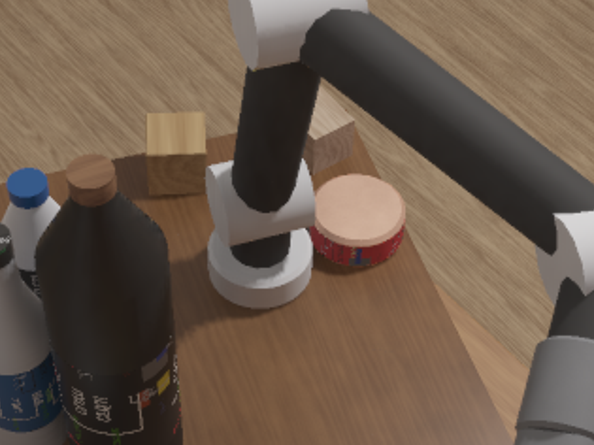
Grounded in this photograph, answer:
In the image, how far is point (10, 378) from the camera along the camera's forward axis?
1018mm

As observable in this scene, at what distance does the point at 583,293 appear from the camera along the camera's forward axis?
33.16 inches

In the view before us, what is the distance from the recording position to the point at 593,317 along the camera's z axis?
2.732ft

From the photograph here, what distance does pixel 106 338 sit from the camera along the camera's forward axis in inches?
36.87

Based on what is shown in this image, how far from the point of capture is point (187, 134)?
1.27 m
